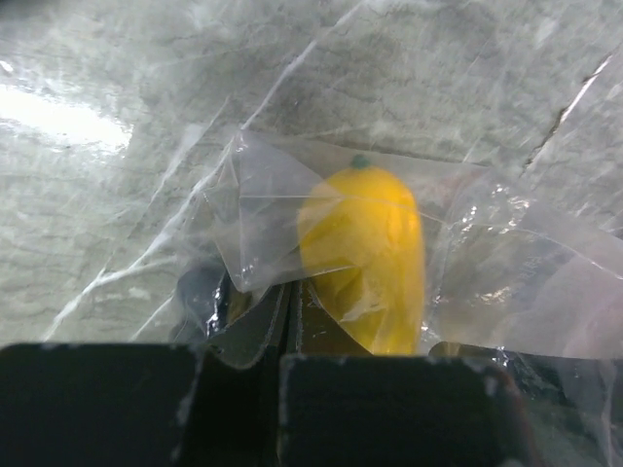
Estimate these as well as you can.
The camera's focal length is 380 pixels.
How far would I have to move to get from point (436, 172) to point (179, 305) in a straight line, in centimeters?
12.9

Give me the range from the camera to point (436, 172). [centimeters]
17.0

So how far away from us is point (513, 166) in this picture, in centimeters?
18.0

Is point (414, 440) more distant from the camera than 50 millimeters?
no

